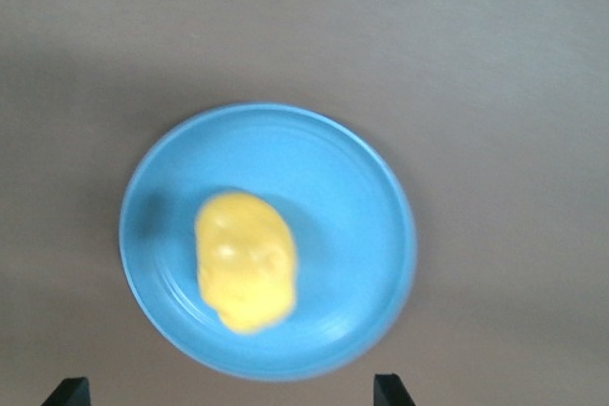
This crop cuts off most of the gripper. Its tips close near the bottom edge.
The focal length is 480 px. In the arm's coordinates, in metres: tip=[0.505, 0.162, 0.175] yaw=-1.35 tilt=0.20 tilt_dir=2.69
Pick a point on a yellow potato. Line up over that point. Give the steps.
Yellow potato: at (245, 243)
Going straight down, the gripper lands at: (271, 251)
Error right in the image ~ -0.015 m
Error up in the image ~ 0.004 m
Image right, in the arm's axes = (cos(yaw), sin(yaw)) = (cos(-1.35), sin(-1.35)) = (0.219, -0.976)
Image up, in the arm's axes = (-sin(yaw), cos(yaw)) = (0.976, 0.219)
Move = error right * image right + error up * image up = -0.015 * (0.219, -0.976) + 0.004 * (0.976, 0.219) = (0.001, 0.016) m
Target = tip + move = (0.505, 0.162) + (0.001, 0.016) = (0.506, 0.178) m
Length of the move = sqrt(0.001**2 + 0.016**2) = 0.016 m
Lined up before the move (within 0.02 m)? 0.016 < 0.02, so yes
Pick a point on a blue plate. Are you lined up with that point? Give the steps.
Blue plate: at (343, 203)
Going straight down, the gripper lands at: (271, 251)
Error right in the image ~ 0.044 m
Error up in the image ~ 0.020 m
Image right, in the arm's axes = (cos(yaw), sin(yaw)) = (cos(-1.35), sin(-1.35)) = (0.219, -0.976)
Image up, in the arm's axes = (-sin(yaw), cos(yaw)) = (0.976, 0.219)
Move = error right * image right + error up * image up = 0.044 * (0.219, -0.976) + 0.020 * (0.976, 0.219) = (0.029, -0.039) m
Target = tip + move = (0.505, 0.162) + (0.029, -0.039) = (0.534, 0.123) m
Length of the move = sqrt(0.029**2 + (-0.039)**2) = 0.049 m
Lined up (within 0.02 m)? 0.049 >= 0.02, so no
